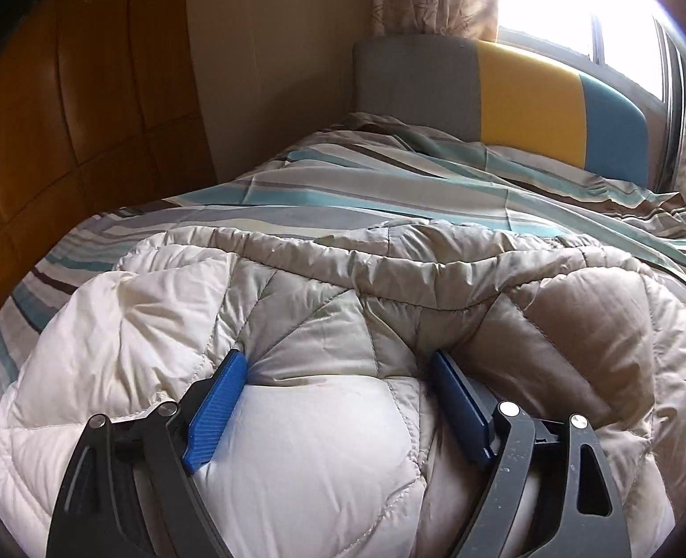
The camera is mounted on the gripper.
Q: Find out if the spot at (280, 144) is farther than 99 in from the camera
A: no
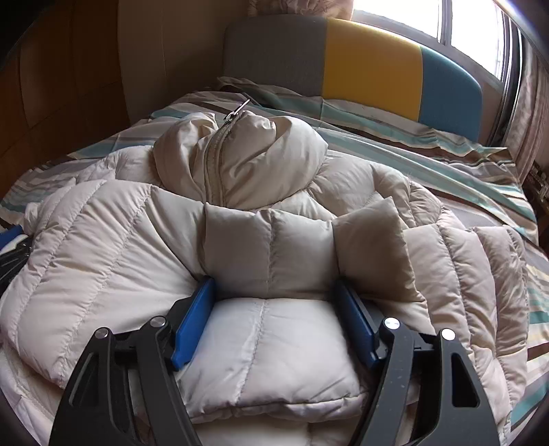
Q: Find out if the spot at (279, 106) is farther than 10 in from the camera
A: yes
